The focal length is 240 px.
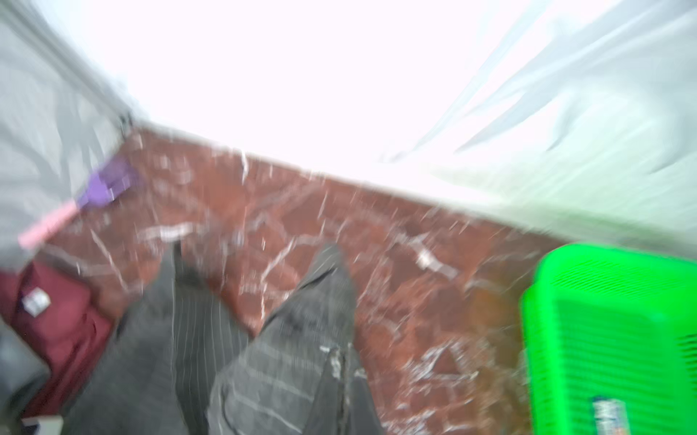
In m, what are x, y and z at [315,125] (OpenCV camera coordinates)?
(-0.044, -0.156, 0.437)

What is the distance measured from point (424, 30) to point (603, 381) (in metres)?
0.49

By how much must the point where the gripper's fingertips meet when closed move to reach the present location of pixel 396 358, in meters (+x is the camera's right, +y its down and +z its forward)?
(0.085, 0.142, 0.268)

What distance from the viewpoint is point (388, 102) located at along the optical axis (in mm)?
350

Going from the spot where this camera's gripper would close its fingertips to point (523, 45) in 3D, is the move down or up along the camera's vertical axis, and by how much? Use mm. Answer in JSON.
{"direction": "up", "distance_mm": 215}

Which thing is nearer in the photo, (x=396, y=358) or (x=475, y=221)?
(x=396, y=358)

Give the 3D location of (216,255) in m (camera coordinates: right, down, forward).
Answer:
(-0.215, 0.060, 0.430)

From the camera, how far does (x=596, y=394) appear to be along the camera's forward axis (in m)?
0.33

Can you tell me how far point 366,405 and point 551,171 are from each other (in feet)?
1.46

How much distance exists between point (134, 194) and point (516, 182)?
699mm

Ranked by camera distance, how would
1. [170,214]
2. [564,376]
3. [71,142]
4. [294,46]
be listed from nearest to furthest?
[294,46] → [564,376] → [170,214] → [71,142]

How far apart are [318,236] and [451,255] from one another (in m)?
0.23

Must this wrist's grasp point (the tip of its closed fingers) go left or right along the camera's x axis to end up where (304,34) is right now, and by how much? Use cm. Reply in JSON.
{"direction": "left", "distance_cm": 4.2}

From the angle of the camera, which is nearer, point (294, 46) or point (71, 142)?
point (294, 46)

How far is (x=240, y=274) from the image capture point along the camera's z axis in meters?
0.42

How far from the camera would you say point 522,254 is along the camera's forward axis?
415mm

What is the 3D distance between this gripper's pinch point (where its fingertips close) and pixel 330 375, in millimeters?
19

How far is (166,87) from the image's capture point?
469 millimetres

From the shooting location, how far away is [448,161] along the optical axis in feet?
1.35

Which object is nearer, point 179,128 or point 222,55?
point 222,55

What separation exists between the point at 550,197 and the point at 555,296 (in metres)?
0.15

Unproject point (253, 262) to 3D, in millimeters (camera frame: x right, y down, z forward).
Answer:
(-149, 70, 424)

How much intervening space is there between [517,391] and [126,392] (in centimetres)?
55.4

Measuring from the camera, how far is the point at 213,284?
1.351 ft

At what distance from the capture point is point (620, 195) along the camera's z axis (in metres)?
0.36

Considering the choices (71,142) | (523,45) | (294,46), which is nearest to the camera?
(523,45)

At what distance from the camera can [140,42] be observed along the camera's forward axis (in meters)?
0.39
